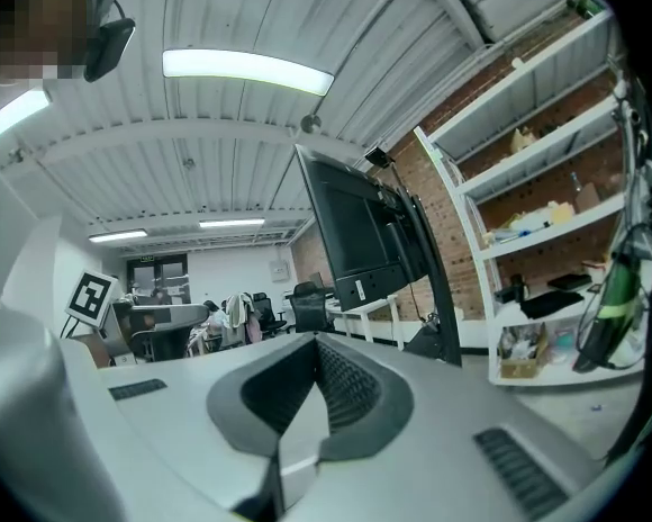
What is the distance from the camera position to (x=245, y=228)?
3832mm

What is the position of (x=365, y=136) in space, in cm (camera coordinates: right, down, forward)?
(58.0, -172.5, 201.1)

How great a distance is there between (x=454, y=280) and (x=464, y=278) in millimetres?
110

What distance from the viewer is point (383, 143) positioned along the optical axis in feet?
5.777

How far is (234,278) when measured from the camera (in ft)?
13.996

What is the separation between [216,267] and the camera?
4.106 m

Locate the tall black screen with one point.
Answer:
(356, 235)

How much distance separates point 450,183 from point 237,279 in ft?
15.712

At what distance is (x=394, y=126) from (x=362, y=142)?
0.608m

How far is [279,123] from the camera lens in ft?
5.004

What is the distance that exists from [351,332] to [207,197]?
3.500 meters

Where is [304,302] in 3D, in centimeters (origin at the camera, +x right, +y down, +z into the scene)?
(-30.0, 57.1, 230.6)

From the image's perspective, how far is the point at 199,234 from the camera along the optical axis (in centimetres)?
335.2

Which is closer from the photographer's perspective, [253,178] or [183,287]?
[253,178]

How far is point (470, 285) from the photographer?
138.3 cm

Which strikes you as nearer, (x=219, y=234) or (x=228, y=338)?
(x=228, y=338)

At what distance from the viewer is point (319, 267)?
12.733ft

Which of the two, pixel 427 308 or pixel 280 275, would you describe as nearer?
pixel 427 308
